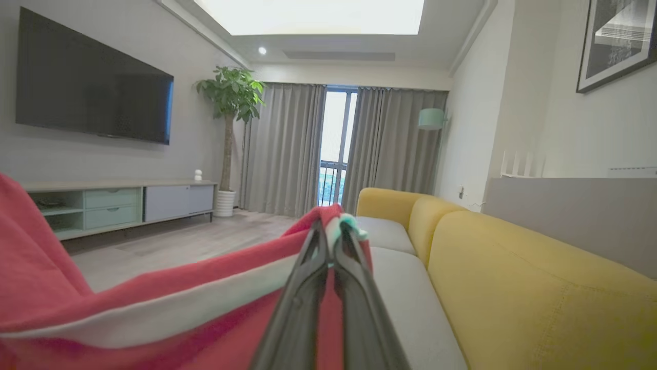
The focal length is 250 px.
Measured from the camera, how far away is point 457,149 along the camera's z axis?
8.124ft

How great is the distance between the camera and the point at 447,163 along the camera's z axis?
2.85 meters

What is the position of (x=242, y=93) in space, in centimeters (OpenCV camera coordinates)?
(-108.6, -139.4, 313.8)

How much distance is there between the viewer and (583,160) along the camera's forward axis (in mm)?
1173

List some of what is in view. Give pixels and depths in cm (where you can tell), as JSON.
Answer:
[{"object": "yellow sofa", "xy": [513, 267], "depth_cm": 62.1}, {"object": "garment", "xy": [154, 308]}]

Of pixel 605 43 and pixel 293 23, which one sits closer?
pixel 605 43

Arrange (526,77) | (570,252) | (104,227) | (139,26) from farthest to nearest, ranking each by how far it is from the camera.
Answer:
(139,26) → (104,227) → (526,77) → (570,252)

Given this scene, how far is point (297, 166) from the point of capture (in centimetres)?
392.9

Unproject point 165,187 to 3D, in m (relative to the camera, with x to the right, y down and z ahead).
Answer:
(-1.518, -0.163, 2.318)

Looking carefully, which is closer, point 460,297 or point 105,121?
point 460,297

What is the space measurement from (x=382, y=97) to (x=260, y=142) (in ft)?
6.42

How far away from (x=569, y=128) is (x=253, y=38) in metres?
3.38

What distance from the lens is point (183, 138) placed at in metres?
2.87

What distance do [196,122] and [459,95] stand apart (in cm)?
303.1

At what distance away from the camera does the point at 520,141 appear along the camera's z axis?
1.56 metres

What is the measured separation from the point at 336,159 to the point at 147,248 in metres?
2.70

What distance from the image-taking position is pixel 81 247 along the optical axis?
1852 millimetres

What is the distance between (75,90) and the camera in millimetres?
1768
